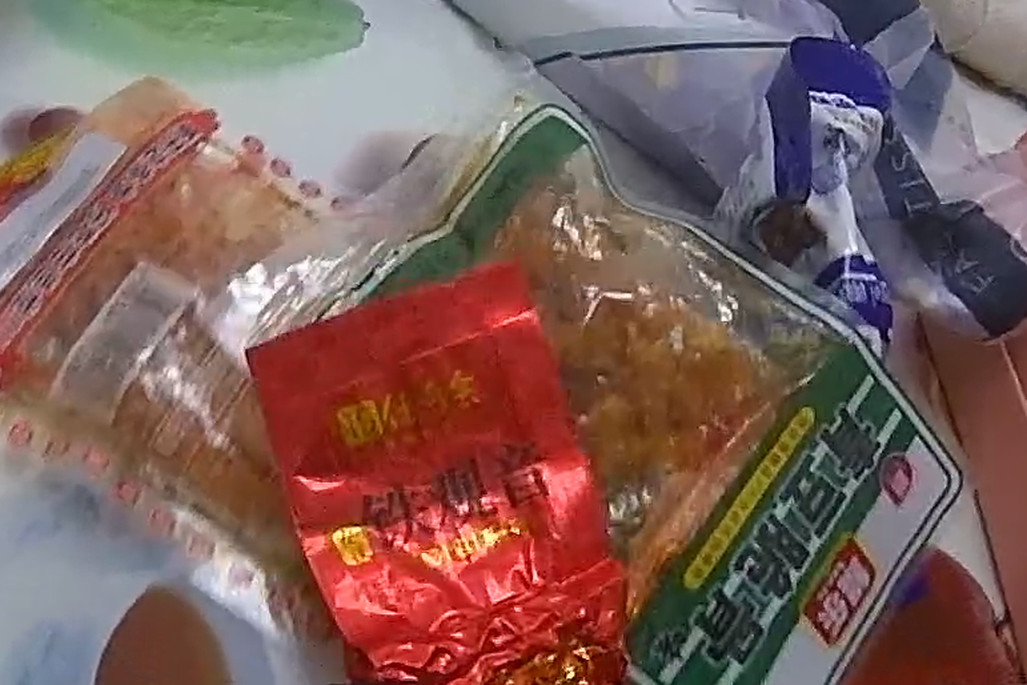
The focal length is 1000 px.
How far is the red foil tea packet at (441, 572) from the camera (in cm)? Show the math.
Real size: about 4.9 cm
Opposite edges: (329, 607), (605, 521)
Size in pixels = sqrt((605 - 329)^2 + (607 - 521)^2) = 289 px
Depth = focal length * real size / size in pixels = 1000 * 4.9 / 289 = 17.0 cm
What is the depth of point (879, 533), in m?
0.219
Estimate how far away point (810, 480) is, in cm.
21.5
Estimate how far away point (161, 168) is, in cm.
21.2
